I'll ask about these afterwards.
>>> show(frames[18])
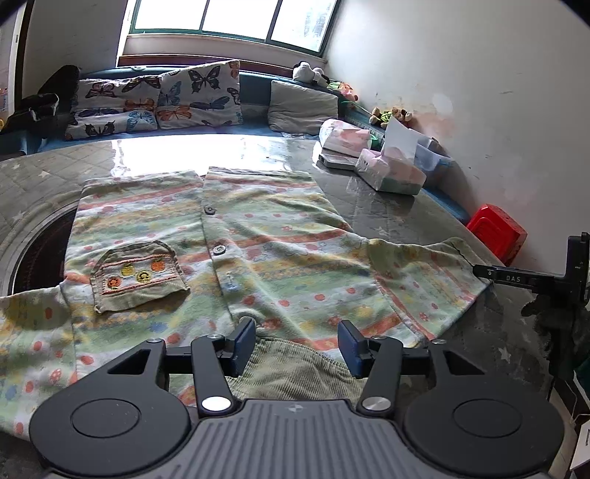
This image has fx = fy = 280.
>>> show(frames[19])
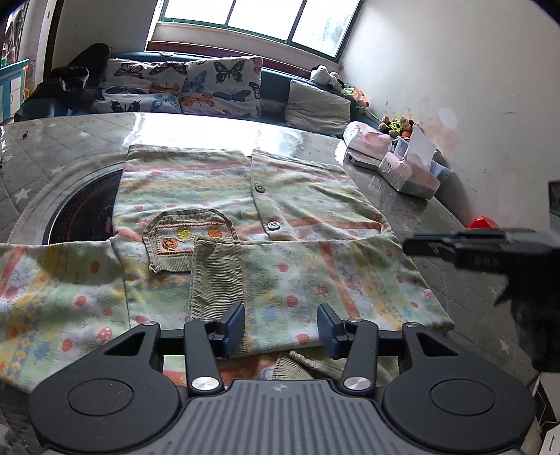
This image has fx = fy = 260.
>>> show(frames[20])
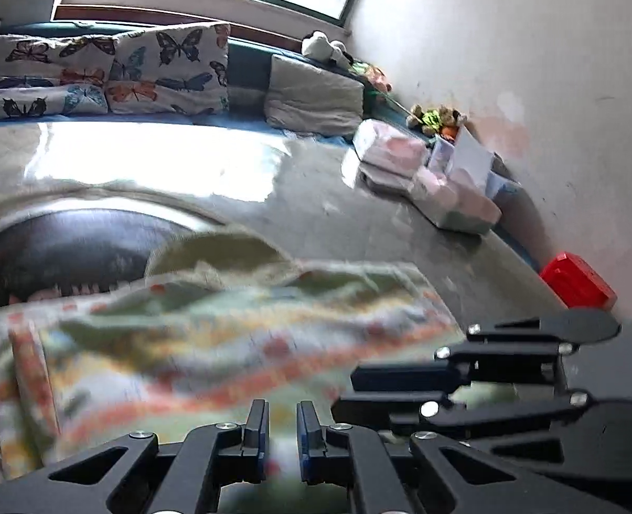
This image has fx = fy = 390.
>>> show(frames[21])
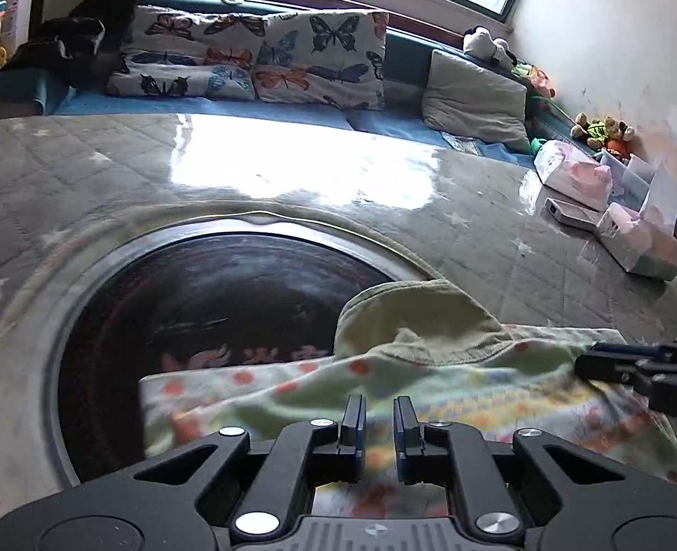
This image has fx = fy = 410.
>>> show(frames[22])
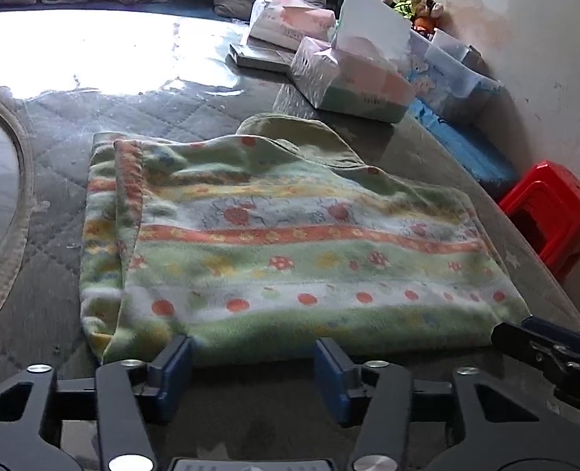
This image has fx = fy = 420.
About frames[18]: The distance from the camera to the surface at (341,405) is 0.059 metres.
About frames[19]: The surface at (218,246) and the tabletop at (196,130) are 0.306 metres apart.
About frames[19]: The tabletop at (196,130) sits 0.411 metres from the camera.
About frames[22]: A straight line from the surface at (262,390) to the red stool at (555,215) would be 1.352 metres long.
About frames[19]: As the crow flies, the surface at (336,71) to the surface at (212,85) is 1.807 metres.
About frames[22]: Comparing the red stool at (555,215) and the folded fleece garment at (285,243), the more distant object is the red stool.
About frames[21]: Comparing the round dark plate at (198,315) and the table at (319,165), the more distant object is the table.
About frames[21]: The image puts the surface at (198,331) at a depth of 0.215 metres.
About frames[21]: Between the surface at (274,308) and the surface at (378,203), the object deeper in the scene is the surface at (378,203).
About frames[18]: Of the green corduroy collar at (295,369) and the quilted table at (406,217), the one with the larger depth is the quilted table.
